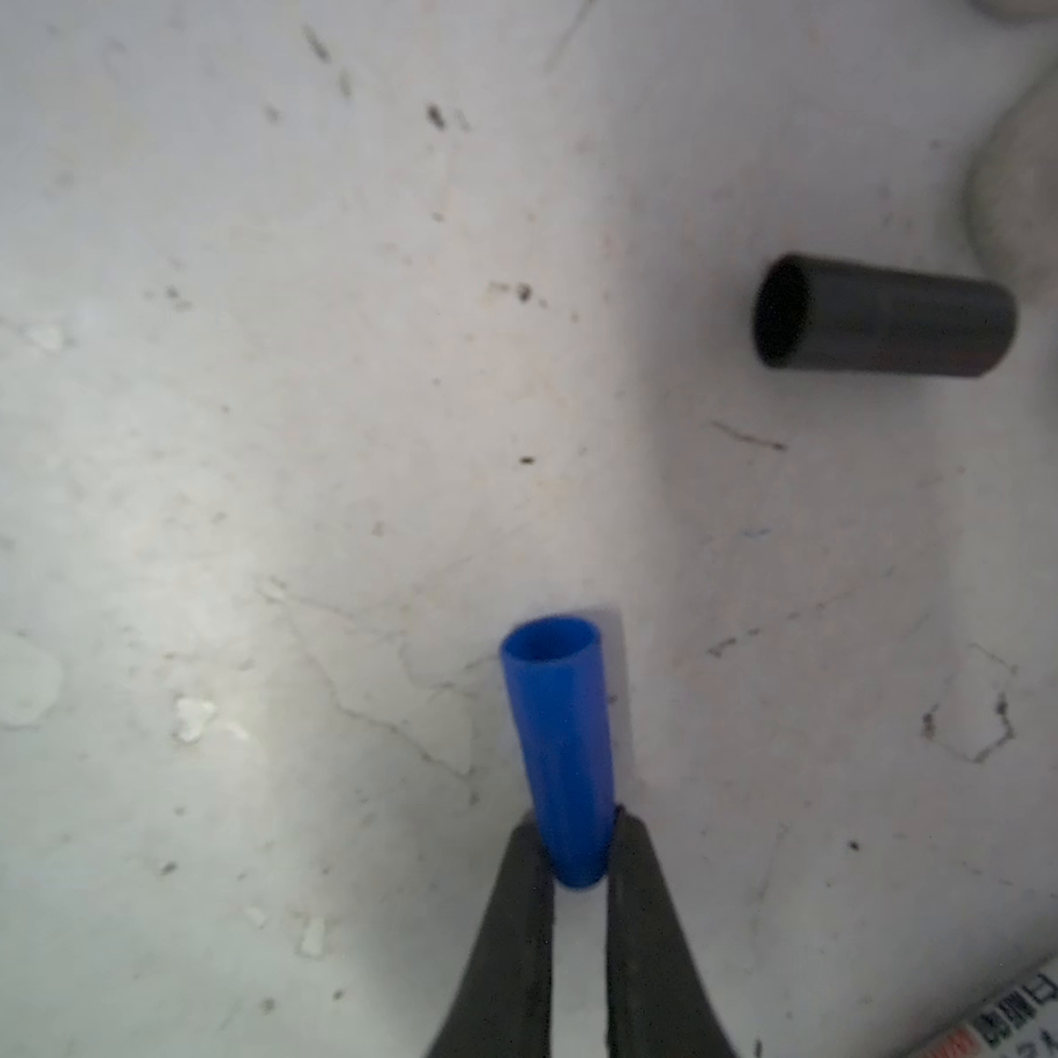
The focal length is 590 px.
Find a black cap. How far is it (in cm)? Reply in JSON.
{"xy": [884, 314], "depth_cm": 7.5}
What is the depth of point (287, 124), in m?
0.066
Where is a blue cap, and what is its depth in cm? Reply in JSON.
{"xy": [561, 724], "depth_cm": 7.8}
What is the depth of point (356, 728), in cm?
8.5
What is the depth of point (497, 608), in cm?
8.6
